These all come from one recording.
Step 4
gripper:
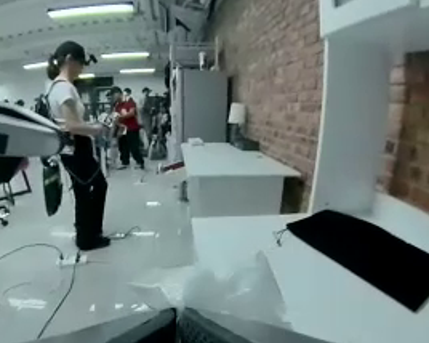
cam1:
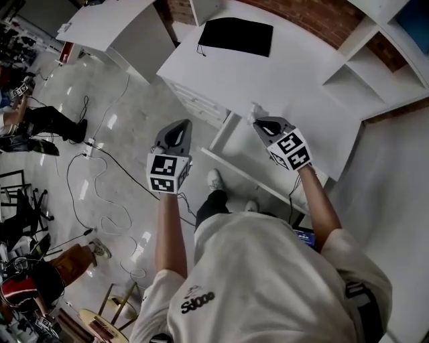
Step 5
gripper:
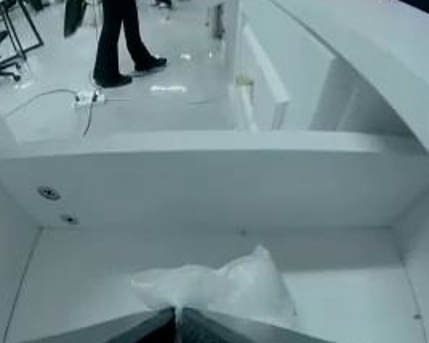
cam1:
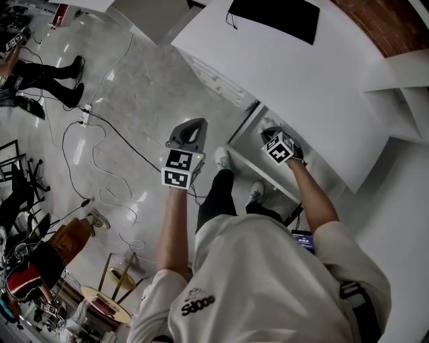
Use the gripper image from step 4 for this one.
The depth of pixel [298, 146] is 136 cm.
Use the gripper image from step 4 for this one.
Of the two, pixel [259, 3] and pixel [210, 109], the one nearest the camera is pixel [259, 3].
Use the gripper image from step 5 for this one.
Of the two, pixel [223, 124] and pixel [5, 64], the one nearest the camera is pixel [223, 124].
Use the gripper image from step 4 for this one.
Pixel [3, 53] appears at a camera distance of 377 cm.
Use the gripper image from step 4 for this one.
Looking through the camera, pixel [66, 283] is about 129 cm away.
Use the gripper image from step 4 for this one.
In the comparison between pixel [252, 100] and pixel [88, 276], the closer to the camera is pixel [88, 276].
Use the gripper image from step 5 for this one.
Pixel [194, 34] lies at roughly 233 cm from the camera.
